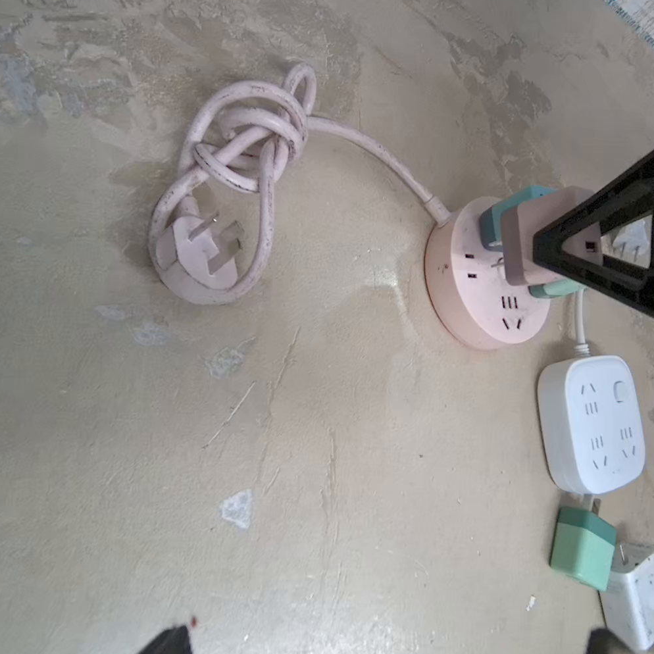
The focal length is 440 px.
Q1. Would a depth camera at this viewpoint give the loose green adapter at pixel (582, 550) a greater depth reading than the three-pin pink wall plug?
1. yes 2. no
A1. 1

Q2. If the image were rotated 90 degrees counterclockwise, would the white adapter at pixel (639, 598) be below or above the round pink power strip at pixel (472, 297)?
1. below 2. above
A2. 2

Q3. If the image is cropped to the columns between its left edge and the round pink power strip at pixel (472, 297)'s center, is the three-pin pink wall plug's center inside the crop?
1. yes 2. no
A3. 1

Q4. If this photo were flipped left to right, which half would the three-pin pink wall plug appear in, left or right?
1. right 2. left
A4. 1

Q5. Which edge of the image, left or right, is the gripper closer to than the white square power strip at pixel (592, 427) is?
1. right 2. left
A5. 2

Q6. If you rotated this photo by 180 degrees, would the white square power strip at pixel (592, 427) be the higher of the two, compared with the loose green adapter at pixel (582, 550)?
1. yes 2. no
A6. 2

